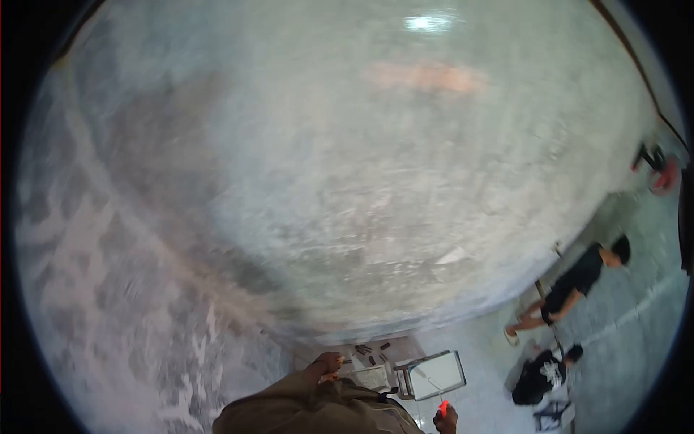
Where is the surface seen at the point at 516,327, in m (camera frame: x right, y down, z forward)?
(1.718, 1.168, 1.711)

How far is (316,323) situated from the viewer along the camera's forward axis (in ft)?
4.17

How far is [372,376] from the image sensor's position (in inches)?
44.66

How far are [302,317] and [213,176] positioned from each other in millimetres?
997

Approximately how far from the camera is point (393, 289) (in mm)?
962

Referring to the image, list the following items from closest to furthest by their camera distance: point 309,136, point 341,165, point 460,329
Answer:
point 309,136 < point 341,165 < point 460,329

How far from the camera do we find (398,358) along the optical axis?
5.954ft

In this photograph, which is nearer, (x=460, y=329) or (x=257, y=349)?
(x=257, y=349)

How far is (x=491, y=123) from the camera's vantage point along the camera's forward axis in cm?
39.1

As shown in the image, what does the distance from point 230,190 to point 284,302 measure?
2.247 ft

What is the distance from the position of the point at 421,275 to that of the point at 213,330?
1.00 metres

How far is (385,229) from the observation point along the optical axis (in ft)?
2.07

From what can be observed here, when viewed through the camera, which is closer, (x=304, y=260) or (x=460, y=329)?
(x=304, y=260)

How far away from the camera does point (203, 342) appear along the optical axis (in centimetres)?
69.4

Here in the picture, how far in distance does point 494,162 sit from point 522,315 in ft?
7.37

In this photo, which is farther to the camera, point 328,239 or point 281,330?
point 281,330

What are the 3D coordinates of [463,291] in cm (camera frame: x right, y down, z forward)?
(66.4, 45.0, 120.9)

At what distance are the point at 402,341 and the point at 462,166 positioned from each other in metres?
1.92

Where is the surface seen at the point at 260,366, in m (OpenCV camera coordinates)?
(-0.638, 0.981, 1.138)

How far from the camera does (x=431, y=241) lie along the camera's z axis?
2.329 feet

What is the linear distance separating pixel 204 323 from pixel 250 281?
13.48 inches

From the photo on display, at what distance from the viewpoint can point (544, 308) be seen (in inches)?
58.00

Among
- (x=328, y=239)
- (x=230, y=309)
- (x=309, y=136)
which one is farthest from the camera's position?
(x=230, y=309)
